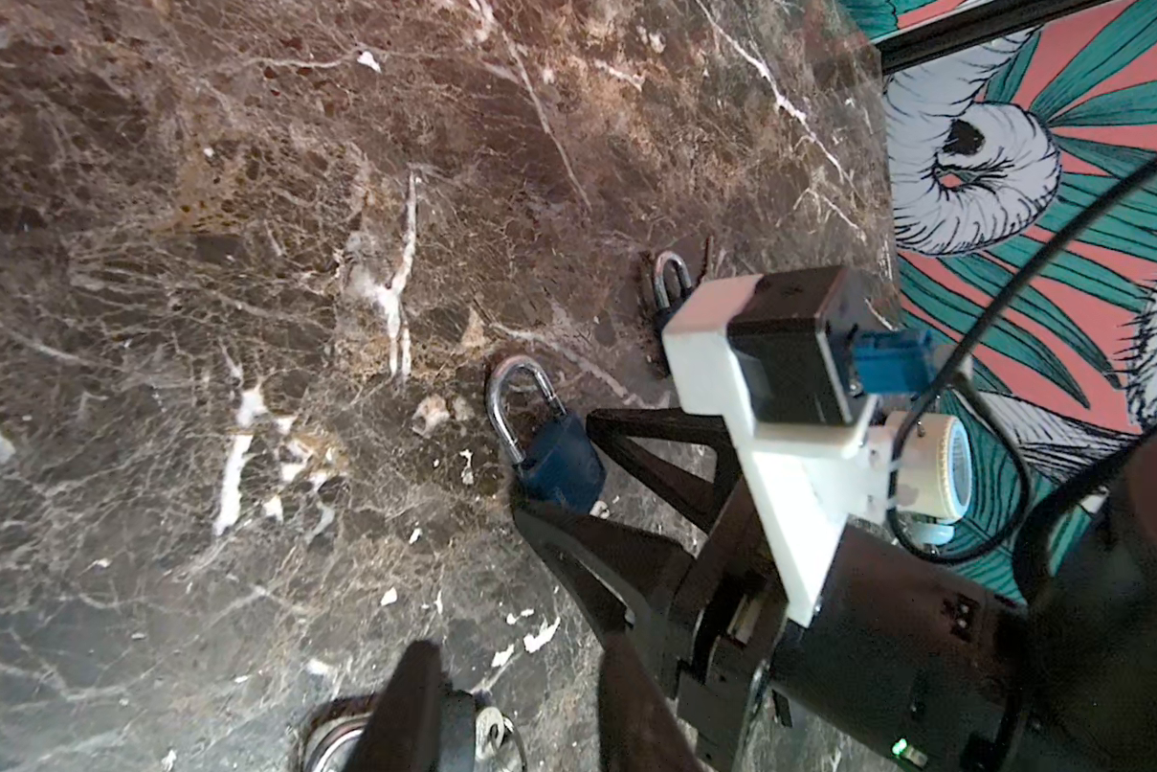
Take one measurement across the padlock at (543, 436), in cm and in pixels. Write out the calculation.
True size ≈ 3.5 cm
Edge pixels: (506, 456), (581, 418)
Size in pixels = √((581 − 506)² + (456 − 418)²) = 84 px
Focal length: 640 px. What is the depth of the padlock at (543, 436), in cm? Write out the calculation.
Distance = focal length × true size ÷ size in pixels = 640 × 3.5 ÷ 84 = 26.7 cm
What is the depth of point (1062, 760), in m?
0.157
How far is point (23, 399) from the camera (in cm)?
15.4
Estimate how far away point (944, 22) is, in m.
0.721
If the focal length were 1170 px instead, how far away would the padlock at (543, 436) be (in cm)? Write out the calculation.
Distance = focal length × true size ÷ size in pixels = 1170 × 3.5 ÷ 84 = 48.8 cm
